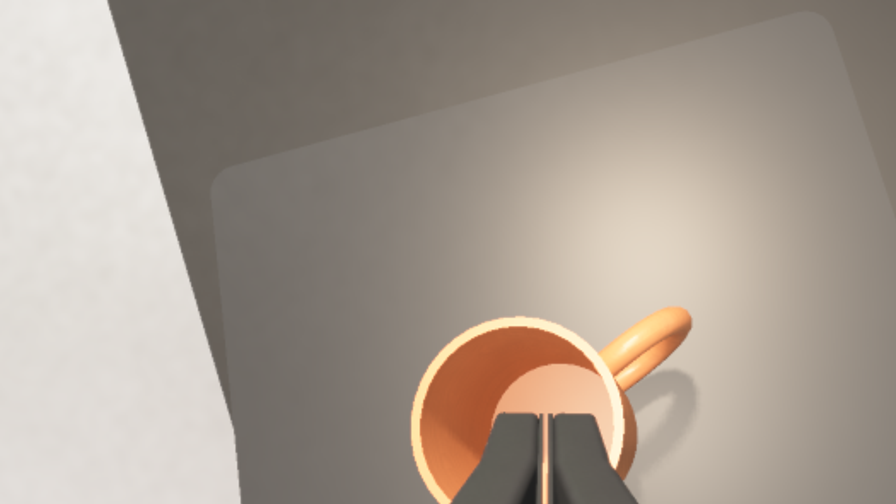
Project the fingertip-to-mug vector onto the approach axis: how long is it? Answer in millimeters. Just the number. 165
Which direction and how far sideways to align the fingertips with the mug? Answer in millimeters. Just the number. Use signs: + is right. -6
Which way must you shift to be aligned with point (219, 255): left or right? left
